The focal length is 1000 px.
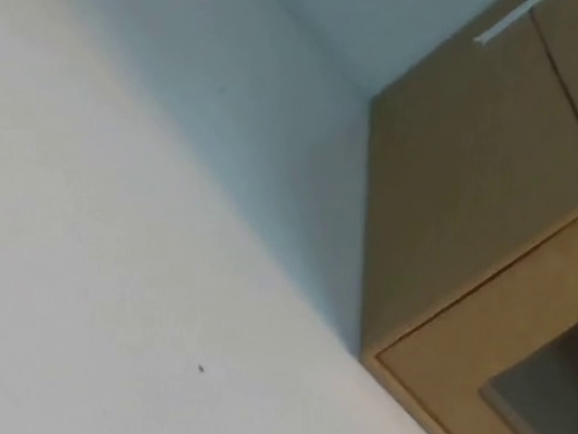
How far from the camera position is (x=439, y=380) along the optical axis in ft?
1.510

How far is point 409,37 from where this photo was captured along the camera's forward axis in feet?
2.477

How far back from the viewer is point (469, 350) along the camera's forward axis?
0.452 metres

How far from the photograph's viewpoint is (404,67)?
2.503 ft

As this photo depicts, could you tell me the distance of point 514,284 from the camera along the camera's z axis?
435 mm

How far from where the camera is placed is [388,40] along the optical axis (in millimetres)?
757

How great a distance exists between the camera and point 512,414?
465mm

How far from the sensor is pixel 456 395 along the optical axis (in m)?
0.462

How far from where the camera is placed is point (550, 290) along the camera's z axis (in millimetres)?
434
